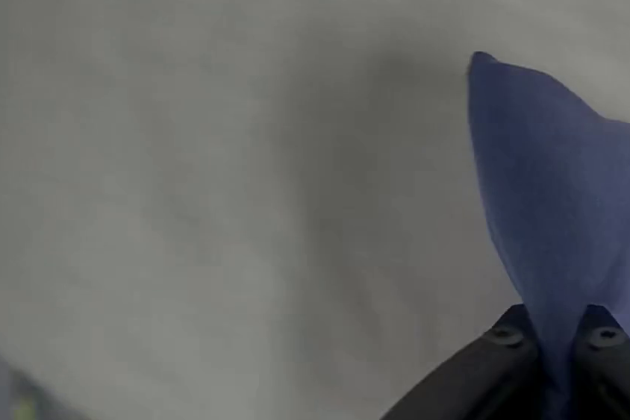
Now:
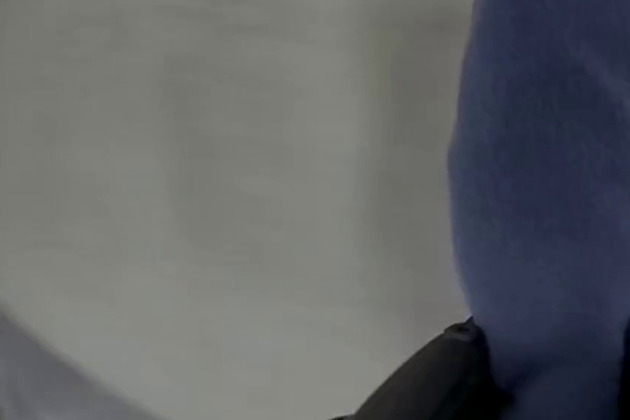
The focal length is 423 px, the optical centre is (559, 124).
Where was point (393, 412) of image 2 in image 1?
on the gripper
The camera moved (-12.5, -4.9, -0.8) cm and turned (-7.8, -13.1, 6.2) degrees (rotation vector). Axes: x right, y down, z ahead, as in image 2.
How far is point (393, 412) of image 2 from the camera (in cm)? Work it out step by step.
Same point in image 1: it moves with the camera, so can't triangulate
Depth ≈ 5.9 cm
